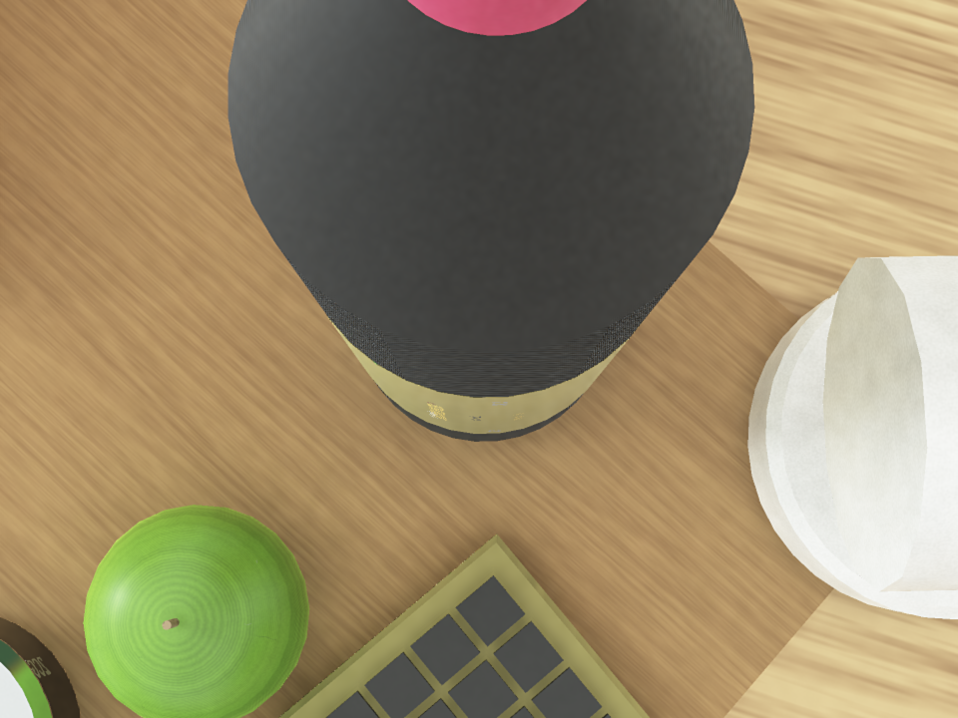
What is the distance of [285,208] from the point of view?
20.4cm

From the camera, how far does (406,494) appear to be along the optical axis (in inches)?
17.26

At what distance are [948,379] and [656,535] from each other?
0.524 feet

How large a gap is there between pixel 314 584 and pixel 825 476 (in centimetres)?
17.1

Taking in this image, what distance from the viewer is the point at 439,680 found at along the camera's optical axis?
16.29 inches

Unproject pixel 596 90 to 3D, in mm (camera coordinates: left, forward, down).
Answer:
(-15, 169, -35)

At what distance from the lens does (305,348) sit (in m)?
0.45

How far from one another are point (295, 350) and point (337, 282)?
0.791 feet

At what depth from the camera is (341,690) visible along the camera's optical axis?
0.42m

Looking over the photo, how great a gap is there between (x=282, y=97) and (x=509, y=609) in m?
0.26

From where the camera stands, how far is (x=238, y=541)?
0.39m

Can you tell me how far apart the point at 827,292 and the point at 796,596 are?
105 millimetres

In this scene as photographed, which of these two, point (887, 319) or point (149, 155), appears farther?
point (149, 155)

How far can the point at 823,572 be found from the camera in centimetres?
41.5

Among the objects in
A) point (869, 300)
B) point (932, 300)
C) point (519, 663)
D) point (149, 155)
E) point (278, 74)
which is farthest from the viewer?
point (149, 155)

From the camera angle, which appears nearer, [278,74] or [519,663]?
[278,74]

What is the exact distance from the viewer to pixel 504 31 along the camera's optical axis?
150 millimetres

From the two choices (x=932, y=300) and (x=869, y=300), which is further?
(x=869, y=300)

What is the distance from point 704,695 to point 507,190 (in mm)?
294

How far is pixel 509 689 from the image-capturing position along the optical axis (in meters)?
0.41

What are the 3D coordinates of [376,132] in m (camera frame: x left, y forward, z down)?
(0.014, 0.177, -0.031)

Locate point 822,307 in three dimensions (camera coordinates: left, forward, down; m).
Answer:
(-0.110, 0.414, -0.016)

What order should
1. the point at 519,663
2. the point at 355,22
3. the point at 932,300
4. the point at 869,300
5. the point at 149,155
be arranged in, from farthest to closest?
the point at 149,155 → the point at 519,663 → the point at 869,300 → the point at 932,300 → the point at 355,22
